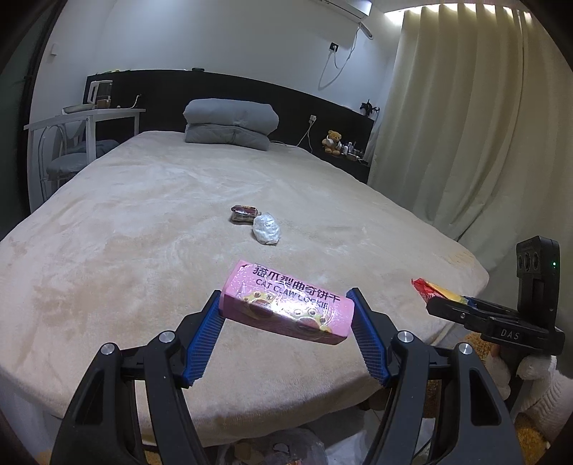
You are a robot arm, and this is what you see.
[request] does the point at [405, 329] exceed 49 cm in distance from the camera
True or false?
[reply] False
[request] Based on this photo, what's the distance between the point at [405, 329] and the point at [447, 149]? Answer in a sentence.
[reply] A string stretched from the point at [405, 329] to the point at [447, 149] would measure 157.3 cm.
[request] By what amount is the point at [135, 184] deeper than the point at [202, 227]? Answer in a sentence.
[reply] The distance from the camera to the point at [135, 184] exceeds that to the point at [202, 227] by 9.8 cm.
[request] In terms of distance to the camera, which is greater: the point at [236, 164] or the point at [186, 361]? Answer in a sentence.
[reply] Between the point at [186, 361] and the point at [236, 164], the one that lies farther from the camera is the point at [236, 164].
